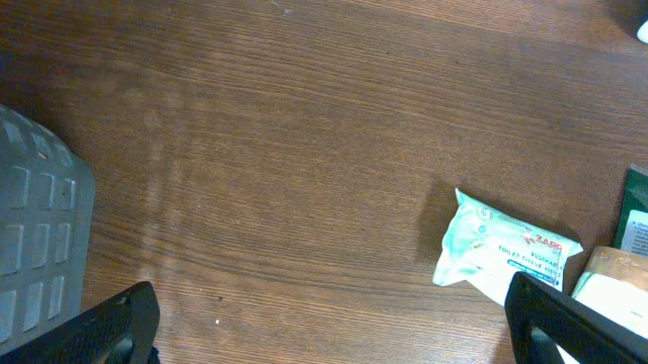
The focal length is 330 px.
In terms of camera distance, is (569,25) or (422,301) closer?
(422,301)

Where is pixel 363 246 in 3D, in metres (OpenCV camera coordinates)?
(0.034, 0.056, 0.292)

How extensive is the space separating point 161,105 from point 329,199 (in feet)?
0.57

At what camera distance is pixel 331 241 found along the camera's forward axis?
29.1 cm

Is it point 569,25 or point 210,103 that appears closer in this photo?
point 210,103

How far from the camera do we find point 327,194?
0.30 meters

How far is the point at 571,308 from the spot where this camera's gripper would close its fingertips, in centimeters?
6.0

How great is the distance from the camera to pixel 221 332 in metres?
0.28

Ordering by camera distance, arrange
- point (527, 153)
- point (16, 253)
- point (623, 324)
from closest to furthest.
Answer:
point (16, 253), point (623, 324), point (527, 153)

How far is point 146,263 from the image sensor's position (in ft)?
0.92

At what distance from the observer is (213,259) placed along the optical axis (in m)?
0.28

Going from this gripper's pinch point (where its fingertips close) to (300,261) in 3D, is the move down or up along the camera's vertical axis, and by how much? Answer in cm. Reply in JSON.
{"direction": "down", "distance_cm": 3.5}

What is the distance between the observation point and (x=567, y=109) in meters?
0.32

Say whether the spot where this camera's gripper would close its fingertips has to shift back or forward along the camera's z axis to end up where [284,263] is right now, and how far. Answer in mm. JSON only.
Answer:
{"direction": "forward", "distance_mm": 191}

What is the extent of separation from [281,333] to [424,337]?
0.408 ft

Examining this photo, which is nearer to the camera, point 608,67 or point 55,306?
point 55,306

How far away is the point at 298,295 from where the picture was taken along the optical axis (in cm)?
28.4

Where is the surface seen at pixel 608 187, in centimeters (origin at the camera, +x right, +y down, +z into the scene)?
(27.2, 0.5, 31.3)

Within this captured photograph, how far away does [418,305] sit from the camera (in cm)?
28.9

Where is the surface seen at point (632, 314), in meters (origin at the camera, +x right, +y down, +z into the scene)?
(0.240, 0.103, 0.255)

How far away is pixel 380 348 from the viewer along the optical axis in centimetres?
28.2

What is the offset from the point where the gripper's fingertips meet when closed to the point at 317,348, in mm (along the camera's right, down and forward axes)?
(-6, 108, 184)

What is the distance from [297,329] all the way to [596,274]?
0.840 feet

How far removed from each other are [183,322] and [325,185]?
168 mm

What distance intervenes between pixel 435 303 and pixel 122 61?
14.21 inches

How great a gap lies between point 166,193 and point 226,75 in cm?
12.1

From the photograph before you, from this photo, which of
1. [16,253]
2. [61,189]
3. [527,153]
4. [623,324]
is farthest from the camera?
[527,153]
